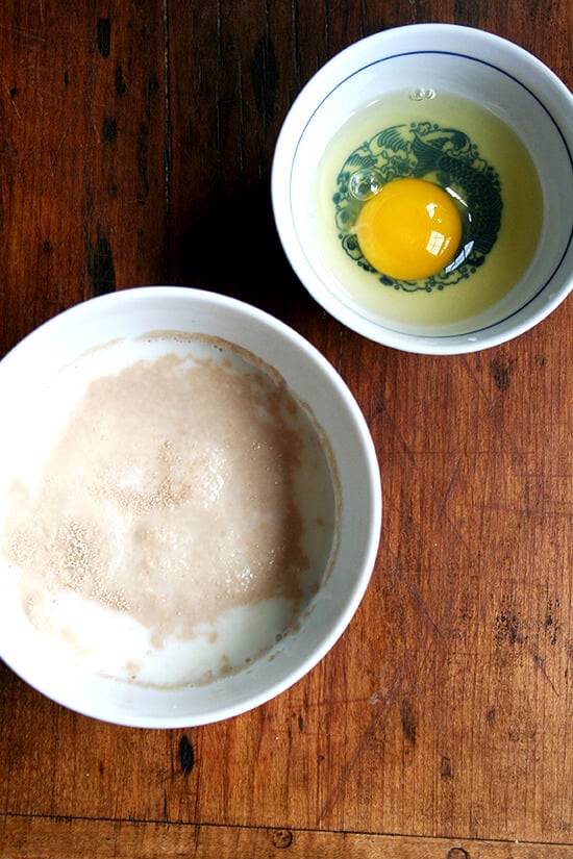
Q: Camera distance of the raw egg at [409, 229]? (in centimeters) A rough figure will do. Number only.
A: 48
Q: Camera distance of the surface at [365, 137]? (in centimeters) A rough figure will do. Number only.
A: 49
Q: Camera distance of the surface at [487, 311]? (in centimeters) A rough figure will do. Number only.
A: 48
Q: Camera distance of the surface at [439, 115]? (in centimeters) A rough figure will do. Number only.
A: 49
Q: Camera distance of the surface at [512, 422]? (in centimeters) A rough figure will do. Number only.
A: 50
